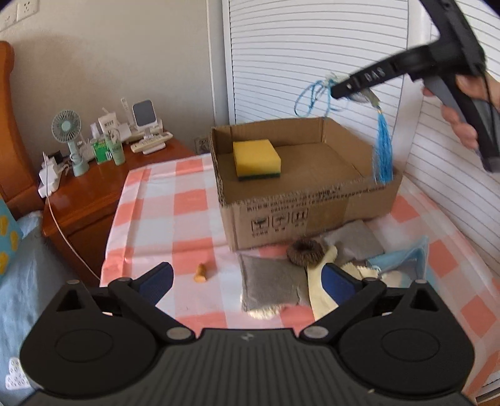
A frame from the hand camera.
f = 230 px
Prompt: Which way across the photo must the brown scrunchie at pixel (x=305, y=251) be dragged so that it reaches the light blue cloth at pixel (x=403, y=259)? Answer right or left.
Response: right

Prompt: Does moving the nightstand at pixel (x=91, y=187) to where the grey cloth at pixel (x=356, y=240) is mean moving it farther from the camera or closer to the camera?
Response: closer

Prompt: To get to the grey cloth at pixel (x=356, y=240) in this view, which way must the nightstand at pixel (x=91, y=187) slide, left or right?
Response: right

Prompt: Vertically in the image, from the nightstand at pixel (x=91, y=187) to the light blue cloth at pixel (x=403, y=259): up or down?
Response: down

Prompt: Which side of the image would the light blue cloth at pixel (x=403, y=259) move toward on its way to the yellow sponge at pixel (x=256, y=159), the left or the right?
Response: left

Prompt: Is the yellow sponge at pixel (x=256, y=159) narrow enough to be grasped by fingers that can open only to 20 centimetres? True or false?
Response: true

